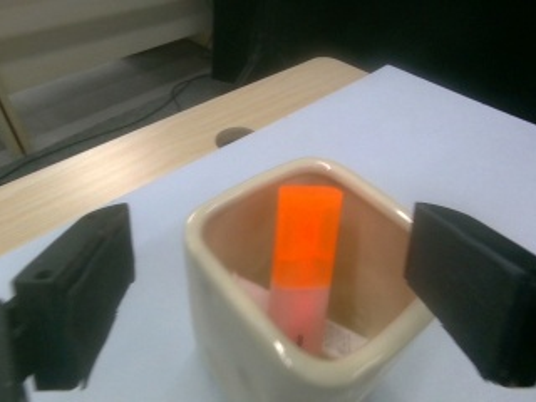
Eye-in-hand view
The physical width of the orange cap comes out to 22mm.
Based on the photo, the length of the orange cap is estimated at 40mm.
